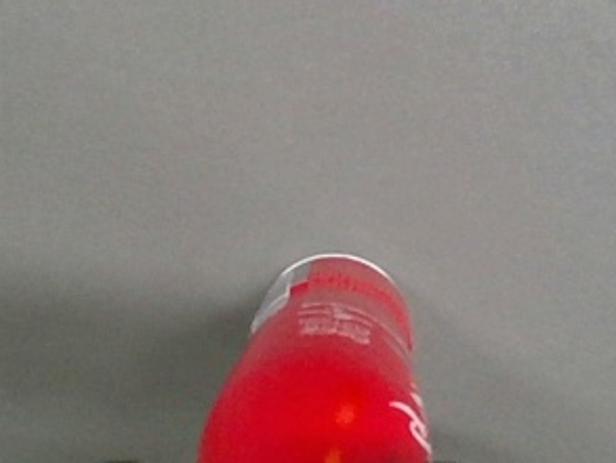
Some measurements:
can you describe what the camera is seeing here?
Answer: a shiny drink container with a silvery rim and some pale printing pokes up from the bottom edge of the view. behind it is a plain, empty surface with soft shadows on either side.
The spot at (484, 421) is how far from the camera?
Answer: 28.8 cm
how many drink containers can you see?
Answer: there's just one.
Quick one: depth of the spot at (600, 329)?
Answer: 28.0 cm
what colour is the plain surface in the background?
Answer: it's grey.
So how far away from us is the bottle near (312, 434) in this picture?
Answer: 15.4 cm
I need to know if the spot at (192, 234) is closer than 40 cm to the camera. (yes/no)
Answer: yes
